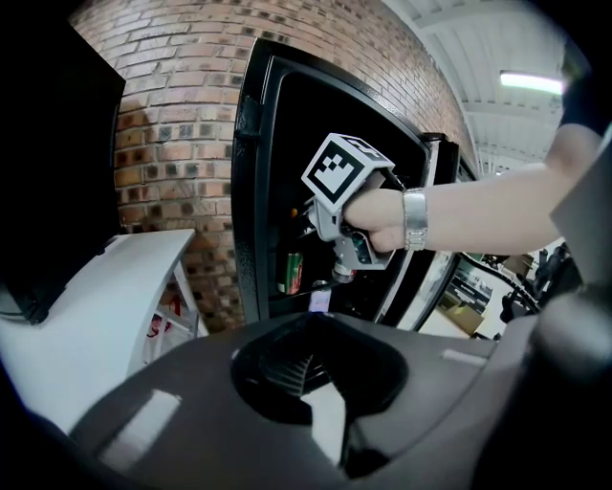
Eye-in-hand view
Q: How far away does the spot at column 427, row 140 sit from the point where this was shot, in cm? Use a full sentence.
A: The spot at column 427, row 140 has a depth from the camera of 21.4 cm.
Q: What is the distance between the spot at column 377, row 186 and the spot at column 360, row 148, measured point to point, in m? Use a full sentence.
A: The vector from the spot at column 377, row 186 to the spot at column 360, row 148 has a length of 0.053 m.
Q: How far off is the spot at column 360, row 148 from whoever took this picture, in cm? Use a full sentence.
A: In camera coordinates, the spot at column 360, row 148 has a depth of 13.3 cm.
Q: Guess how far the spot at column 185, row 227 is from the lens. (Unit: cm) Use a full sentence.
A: The camera is separated from the spot at column 185, row 227 by 39.6 cm.
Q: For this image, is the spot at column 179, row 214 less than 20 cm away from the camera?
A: No
